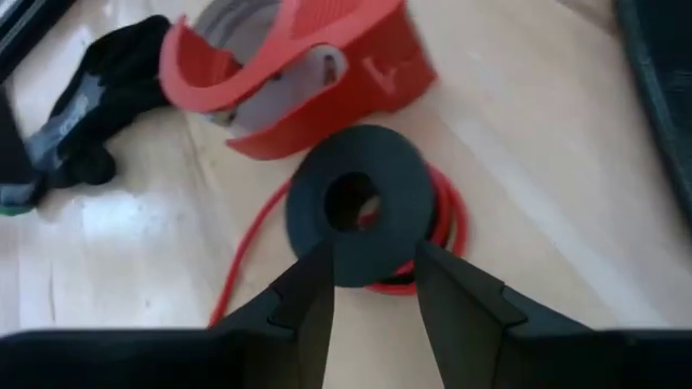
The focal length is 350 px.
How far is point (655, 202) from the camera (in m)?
0.127
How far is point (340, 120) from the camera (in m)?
0.172
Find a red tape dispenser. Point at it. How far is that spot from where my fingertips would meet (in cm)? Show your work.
Where the fingertips would meet: at (378, 250), depth ≈ 10.9 cm
Red tape dispenser: at (284, 66), depth ≈ 14.4 cm
Forward = object depth - fingertip depth = 14.4 - 10.9 = 3.5 cm
Right of the fingertips ≈ -3.5 cm
Down from the fingertips ≈ -7.0 cm
Distance = sqrt(forward^2 + right^2 + down^2) = sqrt(3.5^2 + (-3.5)^2 + (-7.0)^2) = 8.6 cm
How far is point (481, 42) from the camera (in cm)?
17.3
